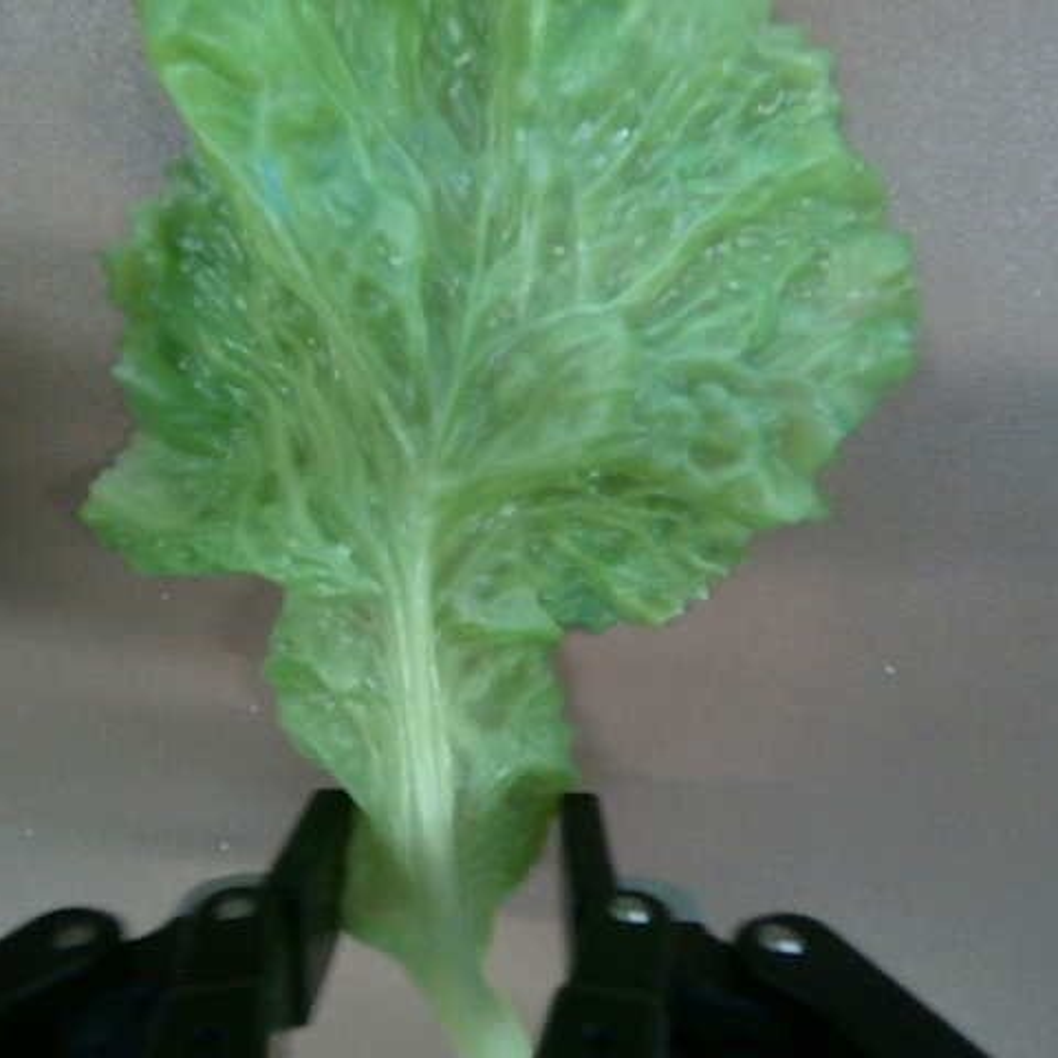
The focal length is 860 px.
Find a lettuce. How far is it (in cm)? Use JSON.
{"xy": [514, 298], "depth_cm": 11.5}
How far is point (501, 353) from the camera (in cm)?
11.6
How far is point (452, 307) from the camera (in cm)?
11.4
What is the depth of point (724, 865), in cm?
16.8
